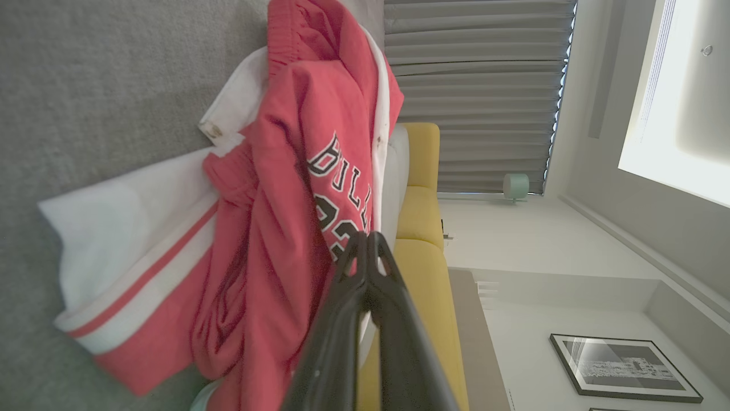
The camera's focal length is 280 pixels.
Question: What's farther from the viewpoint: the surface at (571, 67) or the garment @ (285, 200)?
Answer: The surface at (571, 67)

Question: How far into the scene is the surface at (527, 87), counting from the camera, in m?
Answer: 3.12 m

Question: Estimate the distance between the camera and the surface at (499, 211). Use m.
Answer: 3.02 m

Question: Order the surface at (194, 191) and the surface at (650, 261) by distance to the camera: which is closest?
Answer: The surface at (194, 191)

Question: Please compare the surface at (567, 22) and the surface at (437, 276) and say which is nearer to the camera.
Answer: The surface at (437, 276)

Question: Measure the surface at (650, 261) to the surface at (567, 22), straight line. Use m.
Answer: 2.54 m

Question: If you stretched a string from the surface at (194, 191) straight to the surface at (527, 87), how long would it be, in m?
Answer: 3.87 m

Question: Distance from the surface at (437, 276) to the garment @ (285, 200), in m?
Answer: 1.40 m

